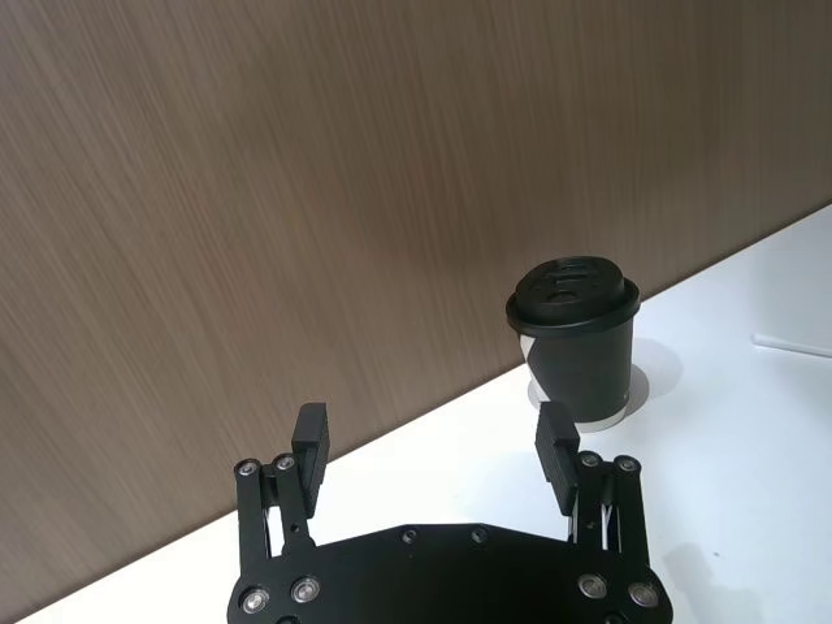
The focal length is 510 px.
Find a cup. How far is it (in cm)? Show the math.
Position in the image: (573, 306)
Edge pixels: (519, 336), (630, 349)
Size in the image = √((630 - 519)² + (349 - 336)²) = 112 px
Actual size ≈ 7.5 cm
Distance = focal length × actual size / size in the image = 510 × 7.5 / 112 = 34.2 cm
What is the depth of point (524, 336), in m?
0.347
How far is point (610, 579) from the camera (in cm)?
11.2
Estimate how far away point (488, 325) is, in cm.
45.0
